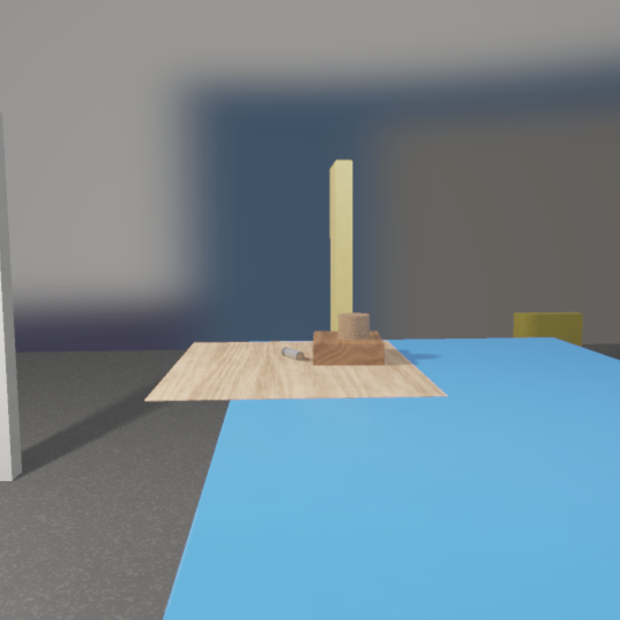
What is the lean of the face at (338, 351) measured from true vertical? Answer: Roughly 0 deg.
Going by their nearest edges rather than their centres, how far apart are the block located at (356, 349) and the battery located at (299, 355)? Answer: Roughly 1.4 cm.
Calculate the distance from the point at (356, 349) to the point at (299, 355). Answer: Roughly 9.1 cm.
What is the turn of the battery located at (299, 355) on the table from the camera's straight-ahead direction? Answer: Roughly 28 deg.
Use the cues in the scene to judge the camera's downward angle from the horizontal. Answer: Roughly 6 deg.
